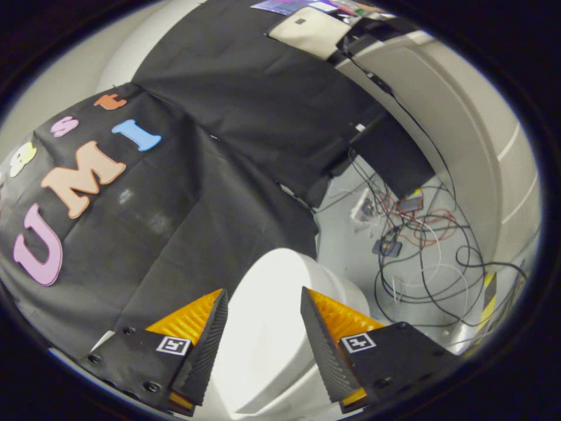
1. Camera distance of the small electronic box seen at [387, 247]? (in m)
approx. 0.553 m
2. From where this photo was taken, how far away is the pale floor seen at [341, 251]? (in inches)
approx. 30.1 in
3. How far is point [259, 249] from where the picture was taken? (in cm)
approx. 89.4 cm
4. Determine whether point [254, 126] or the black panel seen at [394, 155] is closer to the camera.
the black panel seen at [394, 155]
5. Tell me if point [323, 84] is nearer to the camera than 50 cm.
no
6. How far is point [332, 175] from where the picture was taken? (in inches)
approx. 48.9 in
